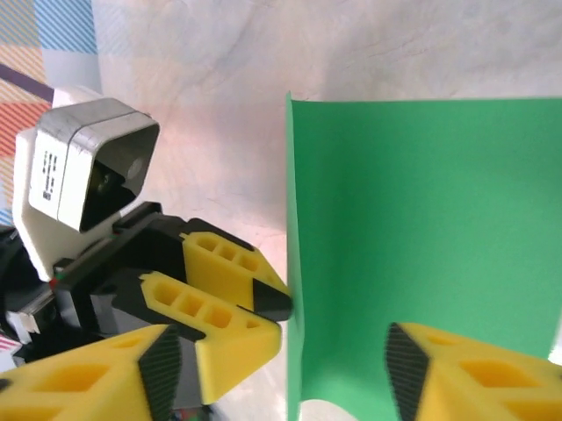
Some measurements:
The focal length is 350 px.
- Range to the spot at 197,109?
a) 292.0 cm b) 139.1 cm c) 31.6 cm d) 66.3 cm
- c) 31.6 cm
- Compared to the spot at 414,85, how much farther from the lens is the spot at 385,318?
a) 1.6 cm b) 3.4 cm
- b) 3.4 cm
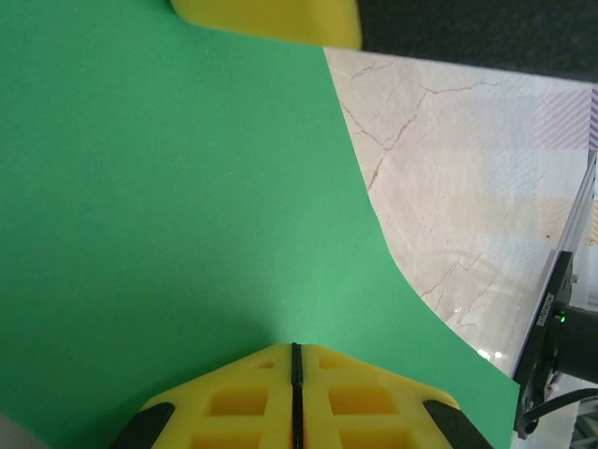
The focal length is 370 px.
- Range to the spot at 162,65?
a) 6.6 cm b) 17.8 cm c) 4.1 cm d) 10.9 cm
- a) 6.6 cm
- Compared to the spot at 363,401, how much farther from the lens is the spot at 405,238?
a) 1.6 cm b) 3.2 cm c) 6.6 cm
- c) 6.6 cm
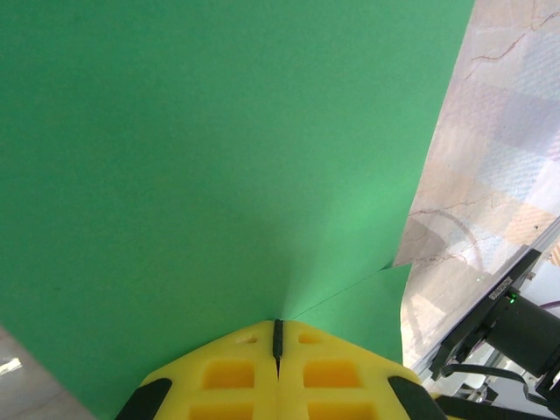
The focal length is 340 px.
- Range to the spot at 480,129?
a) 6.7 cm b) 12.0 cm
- b) 12.0 cm
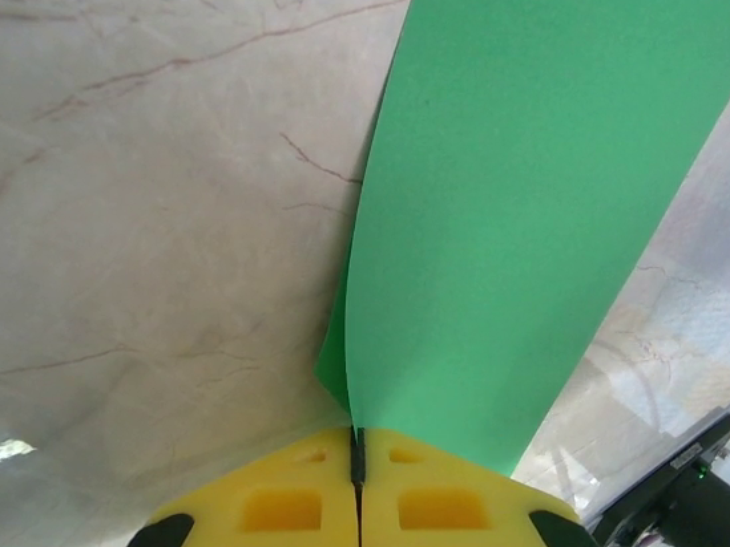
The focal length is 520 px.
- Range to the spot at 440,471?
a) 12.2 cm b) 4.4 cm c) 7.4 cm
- c) 7.4 cm
